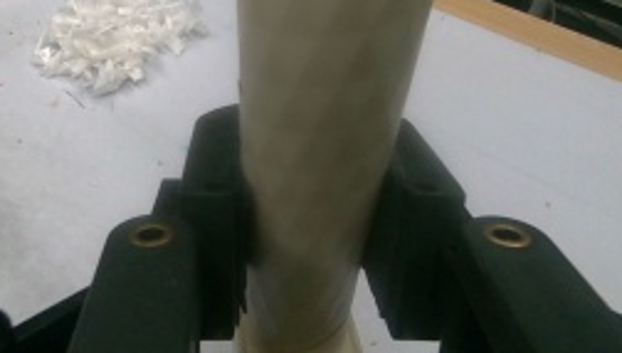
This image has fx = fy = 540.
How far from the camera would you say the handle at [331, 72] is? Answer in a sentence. The distance between the camera and the handle at [331, 72] comes out to 6.5 centimeters.
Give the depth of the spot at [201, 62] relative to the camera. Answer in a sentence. The spot at [201, 62] appears at a camera distance of 37.4 centimeters.
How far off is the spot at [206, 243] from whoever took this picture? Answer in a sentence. From where the picture was taken, the spot at [206, 243] is about 7.9 centimeters away.
